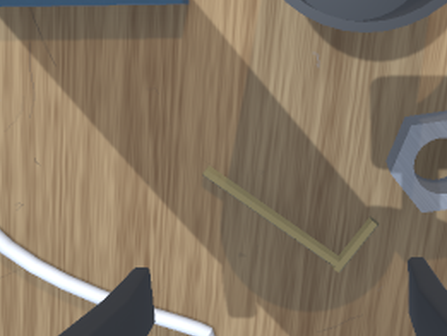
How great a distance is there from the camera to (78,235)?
275 mm

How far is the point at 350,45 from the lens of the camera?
0.733 ft

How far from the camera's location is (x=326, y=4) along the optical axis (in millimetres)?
217

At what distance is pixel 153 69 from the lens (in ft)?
0.803
